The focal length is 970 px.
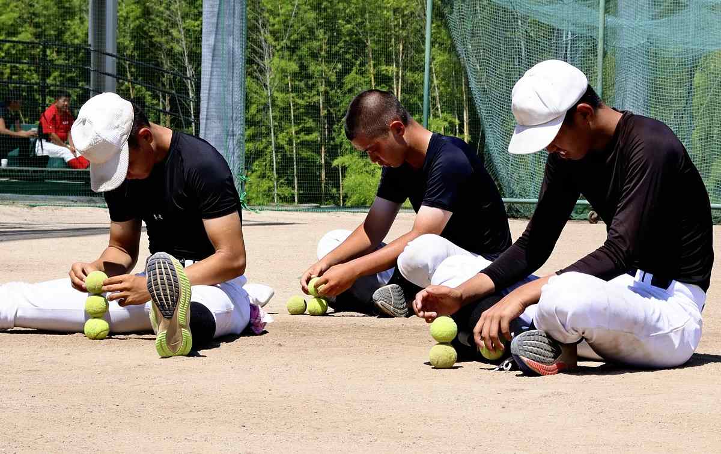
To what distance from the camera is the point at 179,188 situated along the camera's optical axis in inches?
172

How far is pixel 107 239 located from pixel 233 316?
5.41 meters

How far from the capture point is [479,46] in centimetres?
1412

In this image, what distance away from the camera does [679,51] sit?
13.1 metres

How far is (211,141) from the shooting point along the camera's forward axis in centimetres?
1318

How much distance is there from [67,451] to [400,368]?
1.63m

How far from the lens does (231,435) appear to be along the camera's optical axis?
2.83 m

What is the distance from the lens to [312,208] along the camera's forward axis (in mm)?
14977

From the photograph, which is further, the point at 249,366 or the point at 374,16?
the point at 374,16

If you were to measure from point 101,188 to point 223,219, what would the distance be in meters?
0.54

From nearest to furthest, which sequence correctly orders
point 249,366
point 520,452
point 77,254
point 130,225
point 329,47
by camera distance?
1. point 520,452
2. point 249,366
3. point 130,225
4. point 77,254
5. point 329,47

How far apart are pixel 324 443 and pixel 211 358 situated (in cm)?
150

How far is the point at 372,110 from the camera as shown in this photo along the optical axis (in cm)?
502

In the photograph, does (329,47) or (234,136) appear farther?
(329,47)

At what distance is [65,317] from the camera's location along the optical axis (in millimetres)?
4672

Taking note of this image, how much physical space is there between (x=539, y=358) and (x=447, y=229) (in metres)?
1.57

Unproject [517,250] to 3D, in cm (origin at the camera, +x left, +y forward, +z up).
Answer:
(-65, 405, -10)

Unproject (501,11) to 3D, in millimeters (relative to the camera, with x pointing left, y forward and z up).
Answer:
(-2027, 13969, 3095)

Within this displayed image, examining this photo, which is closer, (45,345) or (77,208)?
(45,345)

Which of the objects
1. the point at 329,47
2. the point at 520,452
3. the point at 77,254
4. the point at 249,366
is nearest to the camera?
the point at 520,452

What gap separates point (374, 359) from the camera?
4203mm

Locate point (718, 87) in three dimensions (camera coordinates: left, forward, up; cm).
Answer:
(-474, 1289, 184)

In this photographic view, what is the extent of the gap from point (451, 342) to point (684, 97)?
386 inches
